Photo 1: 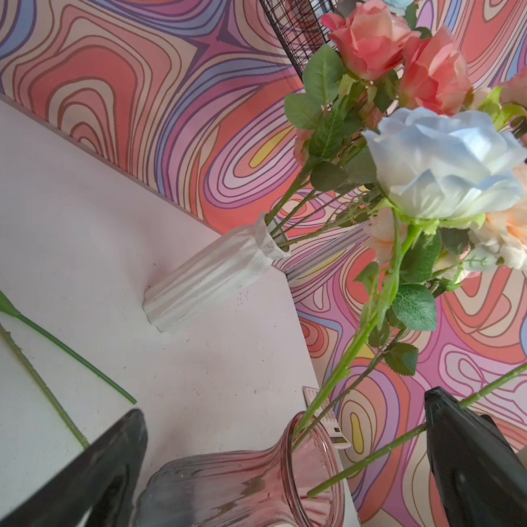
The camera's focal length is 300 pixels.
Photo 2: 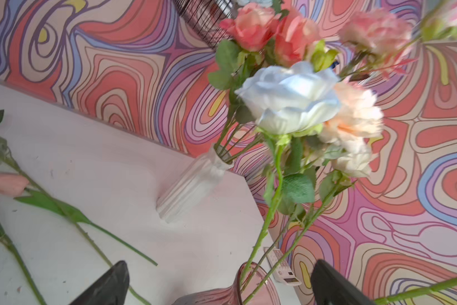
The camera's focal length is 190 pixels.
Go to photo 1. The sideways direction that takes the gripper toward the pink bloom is right.
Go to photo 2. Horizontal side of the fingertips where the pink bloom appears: left
